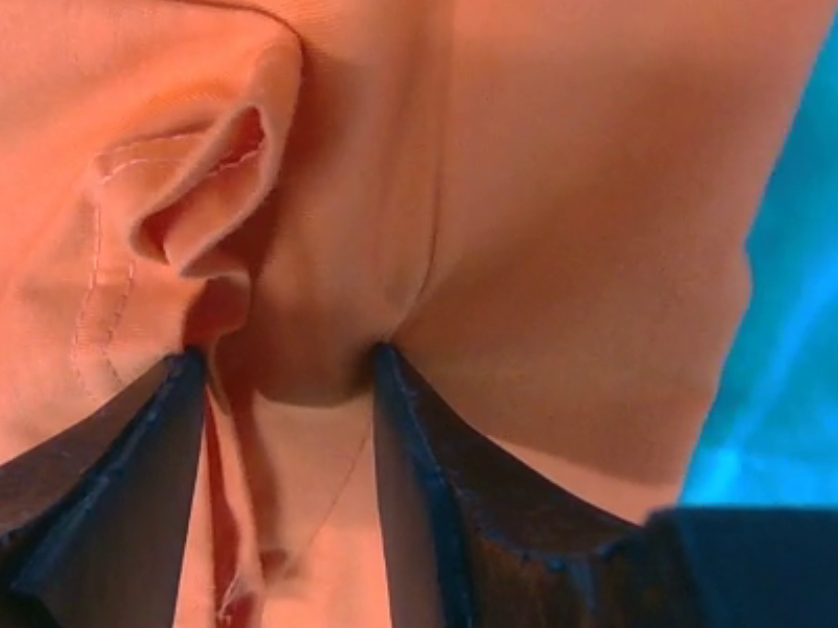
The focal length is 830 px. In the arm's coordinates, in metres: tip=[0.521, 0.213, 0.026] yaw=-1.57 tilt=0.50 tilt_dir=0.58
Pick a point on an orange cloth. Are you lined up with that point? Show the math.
Orange cloth: pixel (42, 78)
Spot straight below the gripper: (284, 365)
Error right in the picture ≈ -0.039 m
Error up in the picture ≈ 0.051 m
Picture right, in the arm's axes = (cos(yaw), sin(yaw)) = (cos(-1.57), sin(-1.57)) = (0.001, -1.000)
Picture up, in the arm's axes = (-sin(yaw), cos(yaw)) = (1.000, 0.001)
Move = error right * picture right + error up * picture up = -0.039 * (0.001, -1.000) + 0.051 * (1.000, 0.001) = (0.051, 0.039) m
Target = tip + move = (0.521, 0.213) + (0.051, 0.039) = (0.572, 0.252) m
Length of the move = sqrt(0.051^2 + 0.039^2) = 0.064 m
Lined up (within 0.02 m)? 0.064 >= 0.02, so no
